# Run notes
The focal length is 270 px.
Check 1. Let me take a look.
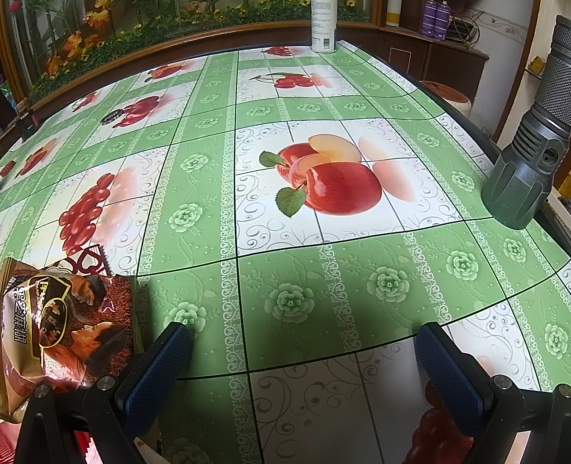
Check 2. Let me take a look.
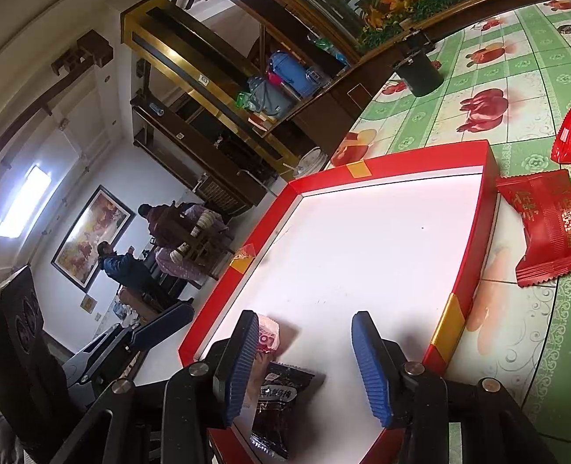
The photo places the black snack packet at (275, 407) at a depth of 141 millimeters.
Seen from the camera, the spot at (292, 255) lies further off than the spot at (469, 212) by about 139 millimeters.
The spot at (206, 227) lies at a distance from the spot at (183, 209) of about 433 millimeters.
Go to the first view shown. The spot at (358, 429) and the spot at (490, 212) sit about 165 millimeters from each other.
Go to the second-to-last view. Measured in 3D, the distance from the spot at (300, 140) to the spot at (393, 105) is 133 millimeters.
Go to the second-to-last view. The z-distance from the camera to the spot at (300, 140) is 209 millimeters.
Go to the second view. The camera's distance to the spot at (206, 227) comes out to 3248 millimeters.
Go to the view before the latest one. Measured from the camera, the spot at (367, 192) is 167 millimeters away.
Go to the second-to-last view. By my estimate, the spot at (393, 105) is 257 millimeters from the camera.
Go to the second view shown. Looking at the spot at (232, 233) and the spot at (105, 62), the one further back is the spot at (232, 233).
